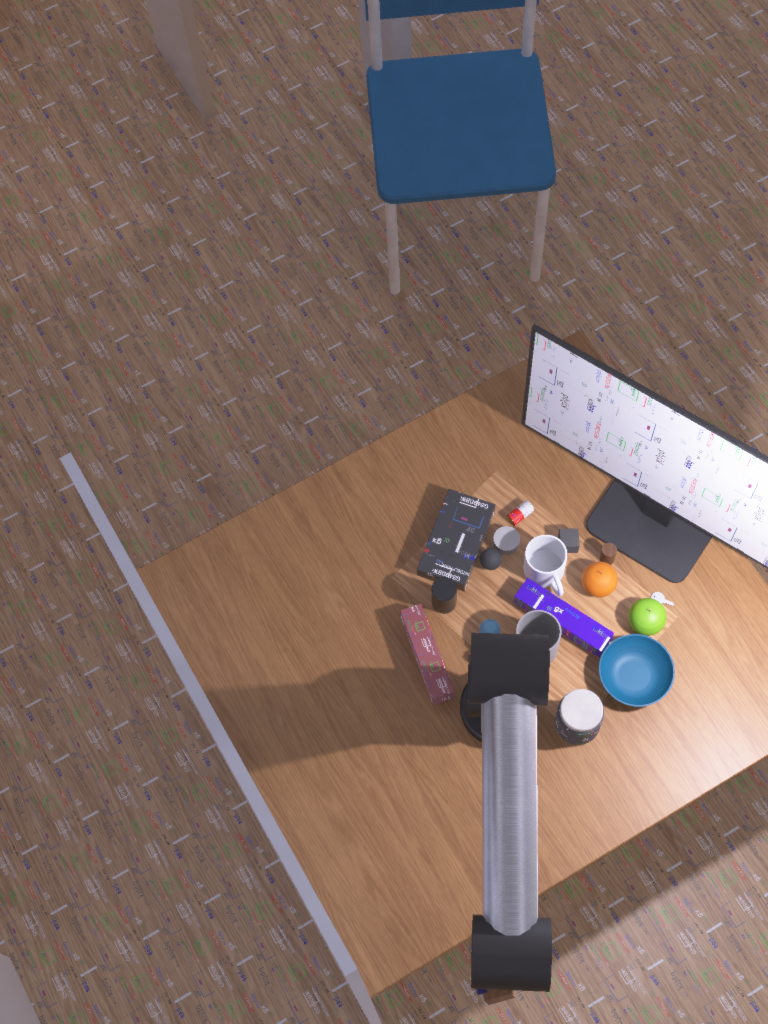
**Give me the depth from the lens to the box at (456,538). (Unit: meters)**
From the lens, the box at (456,538) is about 2.97 m away.

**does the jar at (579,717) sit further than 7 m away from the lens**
Nope

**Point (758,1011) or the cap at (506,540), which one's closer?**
In the comparison between the cap at (506,540) and point (758,1011), the closer to the camera is the cap at (506,540).

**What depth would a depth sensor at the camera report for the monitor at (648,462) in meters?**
By my estimate, the monitor at (648,462) is 2.79 m from the camera.

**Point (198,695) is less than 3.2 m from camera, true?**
Yep

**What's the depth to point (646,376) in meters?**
By my estimate, point (646,376) is 4.06 m from the camera.

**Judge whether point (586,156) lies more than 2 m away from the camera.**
Yep

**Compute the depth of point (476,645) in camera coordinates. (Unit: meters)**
Point (476,645) sits 2.34 m from the camera.

